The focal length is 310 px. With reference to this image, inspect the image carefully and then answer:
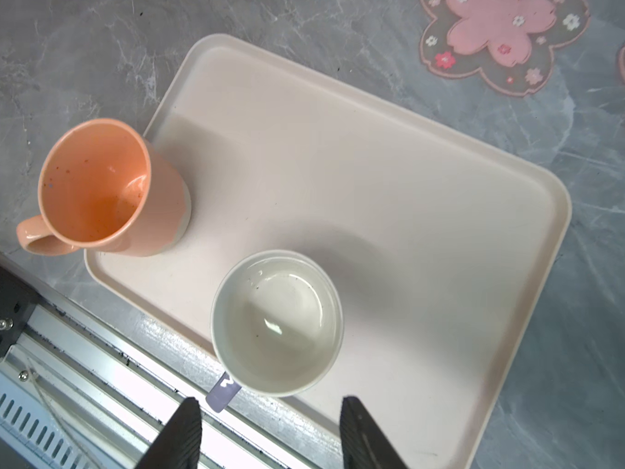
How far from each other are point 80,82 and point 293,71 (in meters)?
0.246

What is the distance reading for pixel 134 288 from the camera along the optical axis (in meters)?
0.282

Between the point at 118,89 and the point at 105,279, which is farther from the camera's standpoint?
the point at 118,89

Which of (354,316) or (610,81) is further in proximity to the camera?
(610,81)

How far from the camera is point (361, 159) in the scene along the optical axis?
12.06 inches

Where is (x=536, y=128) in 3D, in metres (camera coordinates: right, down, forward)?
(0.201, -0.091, 0.316)

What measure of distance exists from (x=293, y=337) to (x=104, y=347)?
191 mm

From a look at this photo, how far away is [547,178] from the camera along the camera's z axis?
0.295 m

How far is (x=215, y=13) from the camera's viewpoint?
33.6 centimetres

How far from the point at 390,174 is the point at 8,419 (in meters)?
0.432

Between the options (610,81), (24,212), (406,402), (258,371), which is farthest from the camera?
(610,81)

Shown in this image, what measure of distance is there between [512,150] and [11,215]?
51.2 centimetres

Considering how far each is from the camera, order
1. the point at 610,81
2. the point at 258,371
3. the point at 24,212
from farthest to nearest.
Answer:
the point at 610,81 > the point at 24,212 > the point at 258,371

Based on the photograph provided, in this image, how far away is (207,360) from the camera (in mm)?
277

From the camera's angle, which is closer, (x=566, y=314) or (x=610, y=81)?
(x=566, y=314)

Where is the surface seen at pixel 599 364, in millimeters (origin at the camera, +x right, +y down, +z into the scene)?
(227, 98, 284)

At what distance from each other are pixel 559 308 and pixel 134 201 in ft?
1.284

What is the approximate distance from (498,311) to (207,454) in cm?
27.9

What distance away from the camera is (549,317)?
28.9 cm

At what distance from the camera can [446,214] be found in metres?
0.299

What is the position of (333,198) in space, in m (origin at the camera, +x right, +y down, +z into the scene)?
(0.017, -0.032, 0.300)

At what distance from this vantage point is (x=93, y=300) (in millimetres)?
284

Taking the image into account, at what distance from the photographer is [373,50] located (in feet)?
1.076
